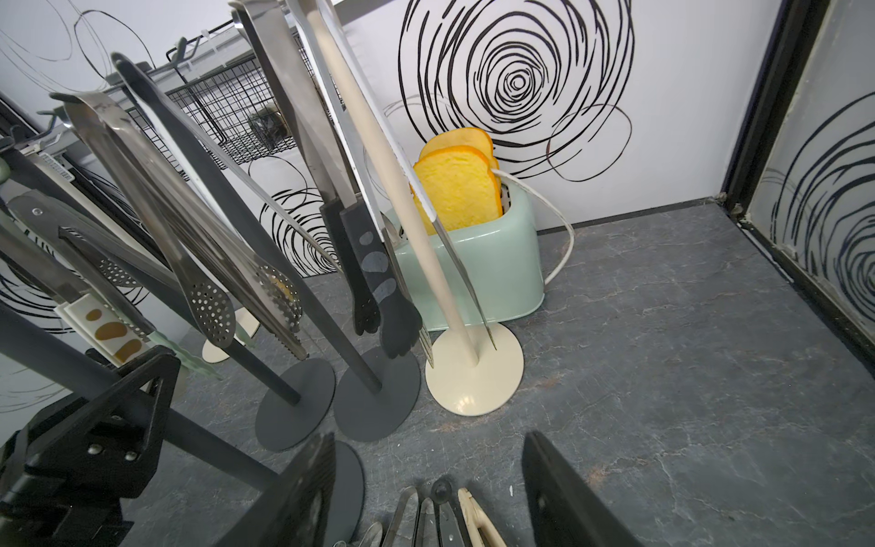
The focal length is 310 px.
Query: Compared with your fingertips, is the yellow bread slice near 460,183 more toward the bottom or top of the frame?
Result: Top.
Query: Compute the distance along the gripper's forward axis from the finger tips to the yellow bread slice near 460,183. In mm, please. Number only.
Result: 312
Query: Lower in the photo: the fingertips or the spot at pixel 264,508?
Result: The spot at pixel 264,508.
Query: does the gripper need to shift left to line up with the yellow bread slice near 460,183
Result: No.
